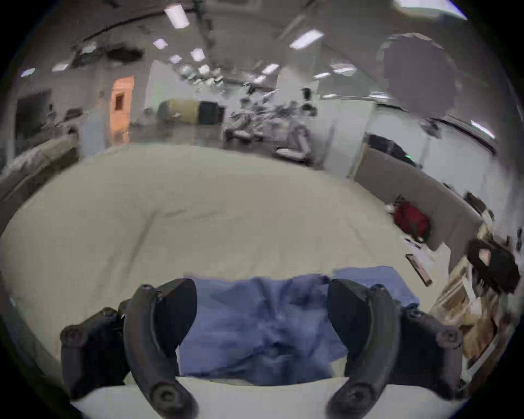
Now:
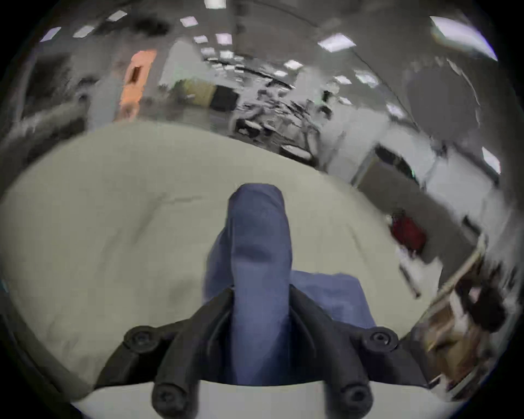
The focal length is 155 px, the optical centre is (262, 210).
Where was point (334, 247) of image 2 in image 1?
[336, 240]
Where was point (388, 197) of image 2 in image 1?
[386, 183]
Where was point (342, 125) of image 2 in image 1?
[330, 119]
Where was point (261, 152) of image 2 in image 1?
[253, 158]
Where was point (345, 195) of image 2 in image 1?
[342, 188]
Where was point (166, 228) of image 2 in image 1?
[163, 242]
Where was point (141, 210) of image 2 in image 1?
[138, 227]
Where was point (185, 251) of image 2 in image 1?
[183, 262]
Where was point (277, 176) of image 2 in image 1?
[270, 179]
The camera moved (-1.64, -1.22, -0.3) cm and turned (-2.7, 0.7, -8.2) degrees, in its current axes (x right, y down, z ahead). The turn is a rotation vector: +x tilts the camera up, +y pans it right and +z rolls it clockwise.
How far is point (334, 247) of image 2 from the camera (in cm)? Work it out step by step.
In image 1: (336, 240)
Lens distortion: too large to triangulate
Depth by eye ≈ 39.5 cm
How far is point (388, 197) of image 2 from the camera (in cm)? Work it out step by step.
In image 1: (386, 183)
Lens distortion: too large to triangulate
Depth by eye ≈ 90.5 cm
